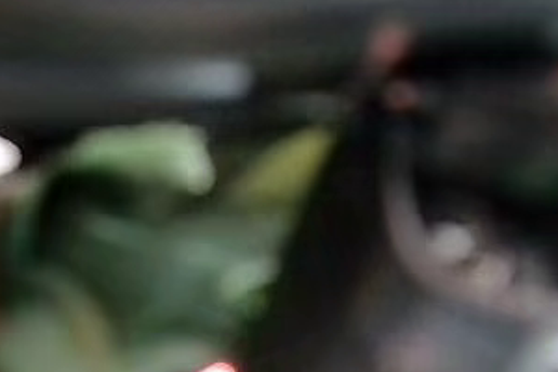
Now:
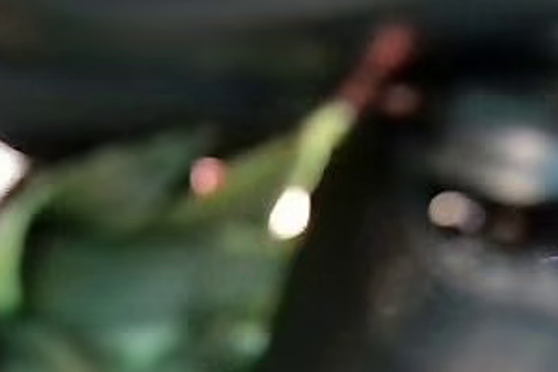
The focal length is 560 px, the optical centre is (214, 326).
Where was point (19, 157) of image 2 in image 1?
on the gripper
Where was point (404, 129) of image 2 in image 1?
on the gripper
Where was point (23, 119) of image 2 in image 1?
on the gripper
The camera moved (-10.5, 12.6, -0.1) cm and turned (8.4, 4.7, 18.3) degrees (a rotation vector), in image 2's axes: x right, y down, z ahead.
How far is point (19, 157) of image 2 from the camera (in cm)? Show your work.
Same point in image 1: it moves with the camera, so can't triangulate
Depth ≈ 7.8 cm
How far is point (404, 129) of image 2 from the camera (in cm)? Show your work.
Same point in image 1: it moves with the camera, so can't triangulate
Depth ≈ 5.2 cm
